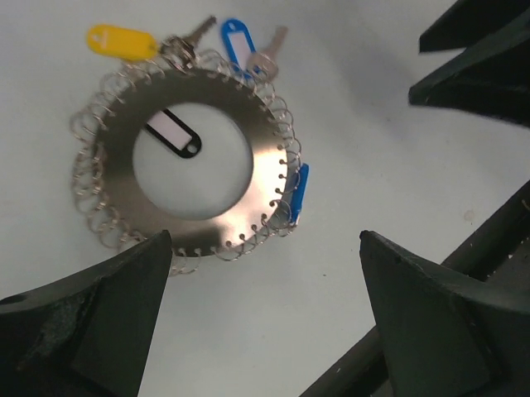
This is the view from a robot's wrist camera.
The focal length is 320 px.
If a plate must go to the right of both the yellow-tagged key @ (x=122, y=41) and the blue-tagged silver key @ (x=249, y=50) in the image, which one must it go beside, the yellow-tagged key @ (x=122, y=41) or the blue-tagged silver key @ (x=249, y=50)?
the blue-tagged silver key
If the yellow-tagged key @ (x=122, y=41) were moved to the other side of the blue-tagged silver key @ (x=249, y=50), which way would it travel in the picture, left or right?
right
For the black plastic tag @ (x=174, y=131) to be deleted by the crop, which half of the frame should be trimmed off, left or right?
left
